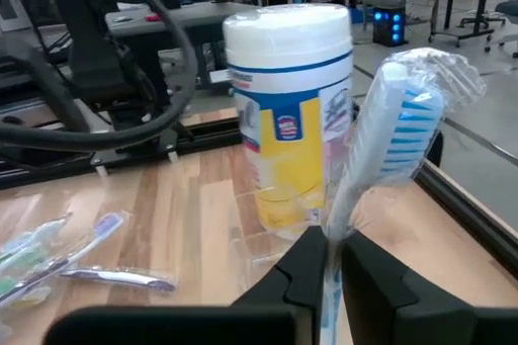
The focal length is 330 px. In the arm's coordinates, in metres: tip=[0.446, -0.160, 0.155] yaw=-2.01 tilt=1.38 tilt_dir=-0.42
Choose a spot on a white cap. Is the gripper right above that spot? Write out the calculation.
White cap: pixel (283, 35)
Spot straight below the gripper: below the image
Gap right in the image ≈ -0.021 m
Gap up in the image ≈ 0.179 m
Image right, in the arm's axes = (cos(yaw), sin(yaw)) = (cos(-2.01), sin(-2.01)) = (-0.425, -0.905)
Image up, in the arm's axes = (-sin(yaw), cos(yaw)) = (0.905, -0.425)
Move = gap right × image right + gap up × image up = -0.021 × (-0.425, -0.905) + 0.179 × (0.905, -0.425) = (0.171, -0.057) m
Target = tip + move = (0.446, -0.160) + (0.171, -0.057) = (0.617, -0.217) m
Length of the move = √(0.171² + (-0.057)²) = 0.180 m
Lined up (within 0.02 m)? 0.180 ≥ 0.02, so no
